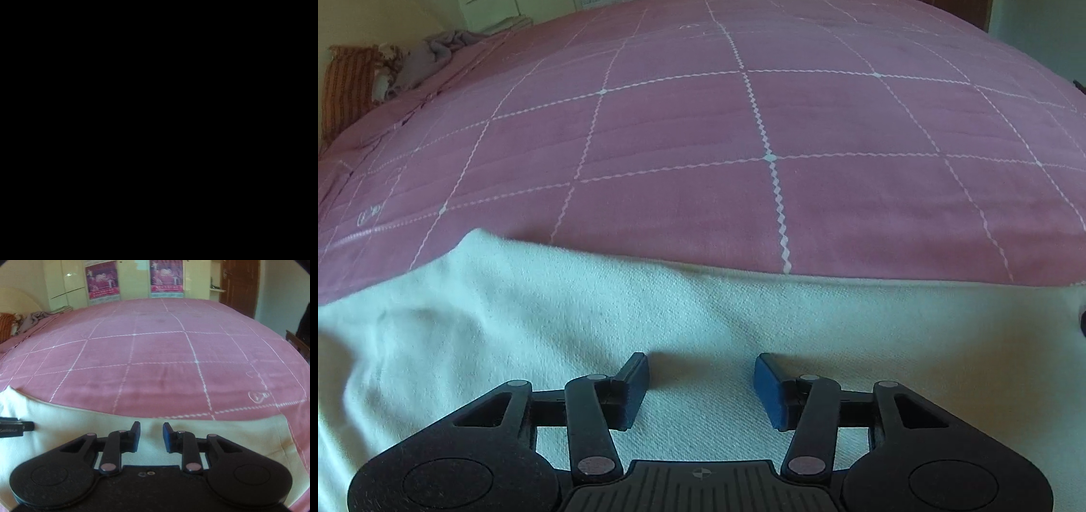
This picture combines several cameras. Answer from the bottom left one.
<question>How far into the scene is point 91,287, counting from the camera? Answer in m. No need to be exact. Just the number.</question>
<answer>1.29</answer>
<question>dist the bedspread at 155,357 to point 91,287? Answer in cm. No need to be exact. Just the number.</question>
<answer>170</answer>
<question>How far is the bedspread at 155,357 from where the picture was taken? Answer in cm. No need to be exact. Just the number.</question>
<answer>33</answer>
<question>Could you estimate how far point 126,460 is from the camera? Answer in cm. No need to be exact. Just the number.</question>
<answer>16</answer>
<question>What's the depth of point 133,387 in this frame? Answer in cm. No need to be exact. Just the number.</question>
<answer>26</answer>
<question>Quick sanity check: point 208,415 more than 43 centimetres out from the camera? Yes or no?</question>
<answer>No.</answer>
